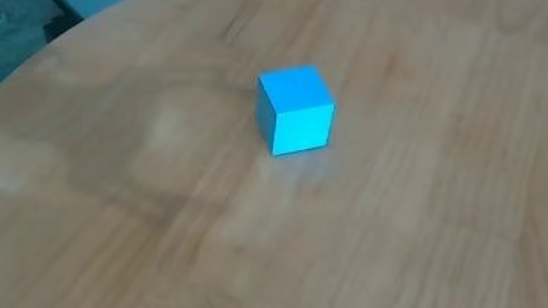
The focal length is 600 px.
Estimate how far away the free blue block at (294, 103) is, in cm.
30.7
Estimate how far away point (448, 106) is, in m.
0.34
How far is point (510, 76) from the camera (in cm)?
35.7
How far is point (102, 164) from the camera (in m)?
0.30
